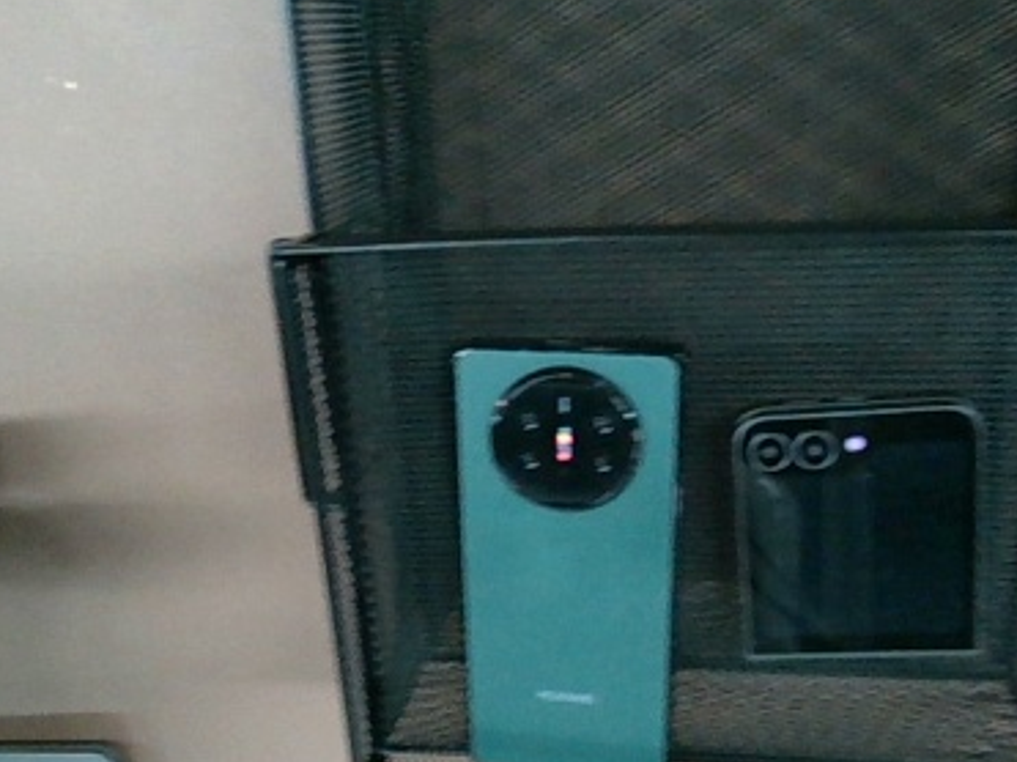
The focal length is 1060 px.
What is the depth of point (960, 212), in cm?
41.7
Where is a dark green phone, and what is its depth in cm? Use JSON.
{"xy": [571, 563], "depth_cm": 34.2}
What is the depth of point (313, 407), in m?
0.336
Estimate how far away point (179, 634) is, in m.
0.544
